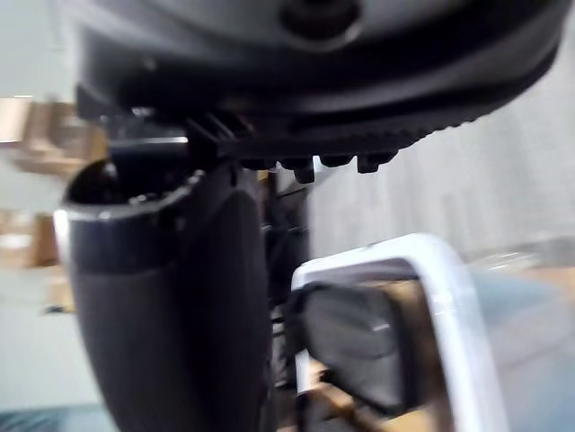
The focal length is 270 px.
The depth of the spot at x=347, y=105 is 6 cm.
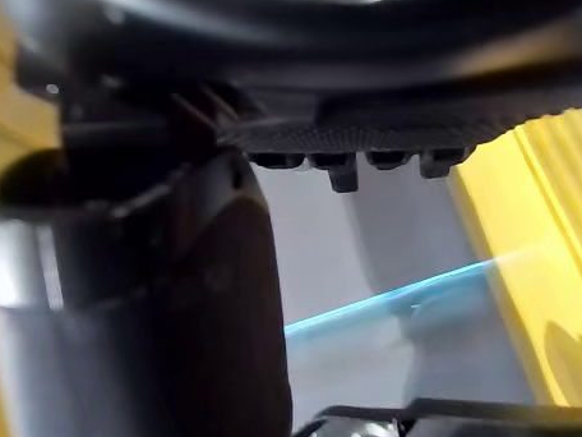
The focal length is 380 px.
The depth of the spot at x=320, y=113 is 6 cm.
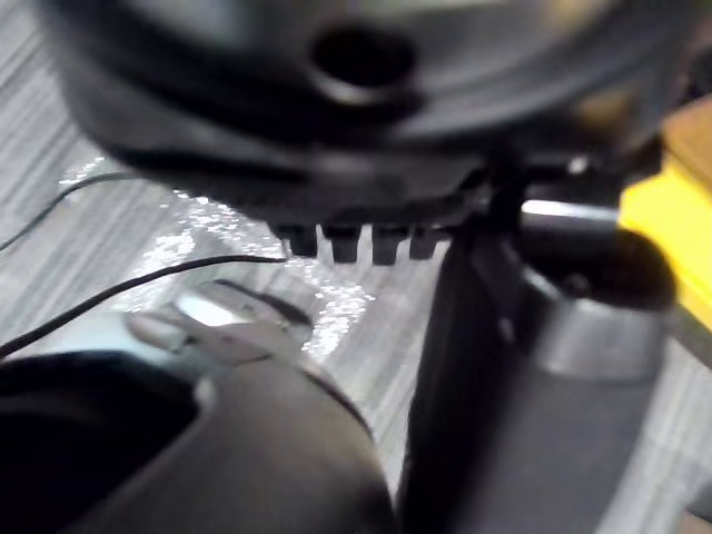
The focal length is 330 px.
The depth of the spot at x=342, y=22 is 4 cm.
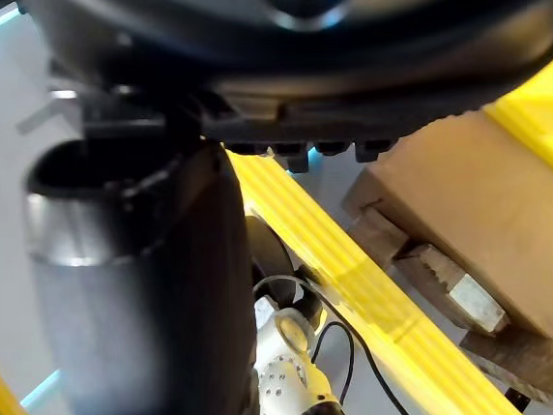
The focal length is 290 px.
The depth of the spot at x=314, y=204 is 32 cm.
